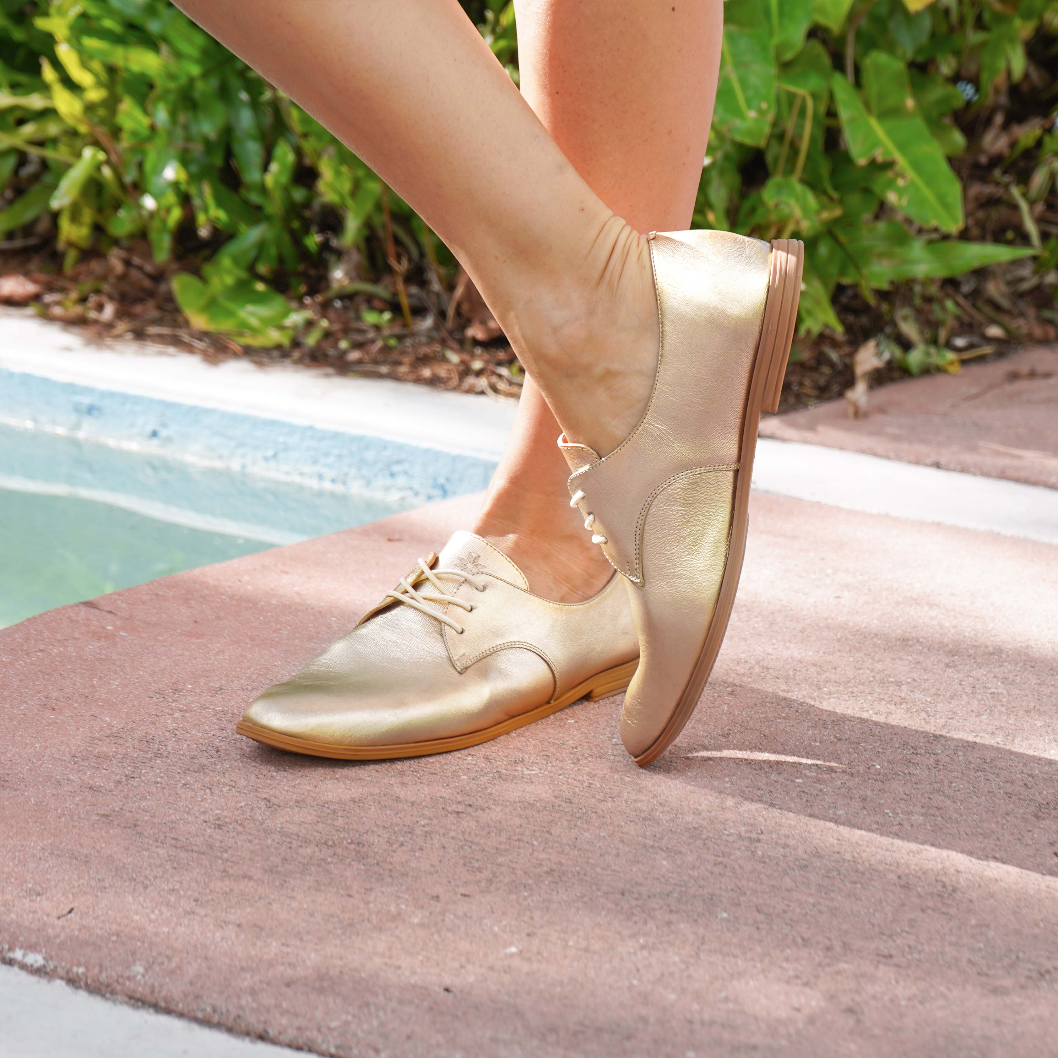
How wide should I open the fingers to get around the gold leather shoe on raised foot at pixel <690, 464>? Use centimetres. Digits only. 9.3
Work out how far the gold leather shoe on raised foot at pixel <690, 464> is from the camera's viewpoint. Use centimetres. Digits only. 86.8
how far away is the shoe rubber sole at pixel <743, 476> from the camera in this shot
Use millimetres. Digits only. 875
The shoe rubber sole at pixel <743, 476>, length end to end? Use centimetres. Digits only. 25.8
